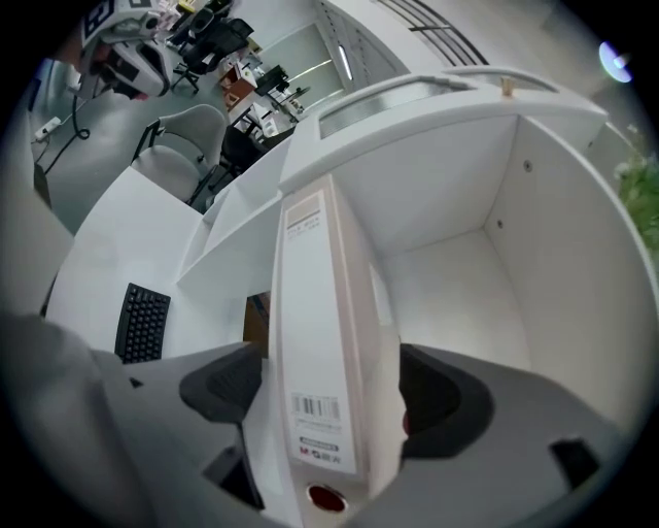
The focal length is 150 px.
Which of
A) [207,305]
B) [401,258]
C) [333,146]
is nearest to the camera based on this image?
[333,146]

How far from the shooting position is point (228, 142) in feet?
3.762

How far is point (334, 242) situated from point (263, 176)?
17.35 inches

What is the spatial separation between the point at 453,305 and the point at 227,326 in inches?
27.81

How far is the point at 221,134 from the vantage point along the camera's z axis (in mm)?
713

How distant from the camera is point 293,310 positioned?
9.8cm

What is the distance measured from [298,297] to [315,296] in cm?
1.4

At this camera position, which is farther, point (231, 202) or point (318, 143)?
point (231, 202)

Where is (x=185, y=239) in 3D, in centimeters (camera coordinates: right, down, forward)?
(-51.8, -8.8, 43.5)

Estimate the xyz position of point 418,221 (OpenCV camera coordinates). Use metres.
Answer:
(0.143, -0.070, 0.228)

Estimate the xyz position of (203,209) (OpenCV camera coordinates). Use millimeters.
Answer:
(-1070, -460, 1057)

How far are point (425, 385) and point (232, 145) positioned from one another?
1.951 metres

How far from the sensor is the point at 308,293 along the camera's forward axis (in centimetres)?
9.7

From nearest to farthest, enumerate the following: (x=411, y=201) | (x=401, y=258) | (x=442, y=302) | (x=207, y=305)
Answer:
(x=411, y=201) < (x=442, y=302) < (x=401, y=258) < (x=207, y=305)

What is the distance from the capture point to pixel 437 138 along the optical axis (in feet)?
0.389

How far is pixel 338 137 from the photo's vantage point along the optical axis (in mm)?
152

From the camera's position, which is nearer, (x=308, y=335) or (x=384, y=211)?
(x=308, y=335)

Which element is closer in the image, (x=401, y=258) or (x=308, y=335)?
(x=308, y=335)

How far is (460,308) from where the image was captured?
0.740 feet

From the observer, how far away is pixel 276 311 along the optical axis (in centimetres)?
10.6

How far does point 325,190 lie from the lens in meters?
0.131

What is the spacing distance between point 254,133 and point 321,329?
2789mm

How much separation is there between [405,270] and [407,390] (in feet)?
0.889
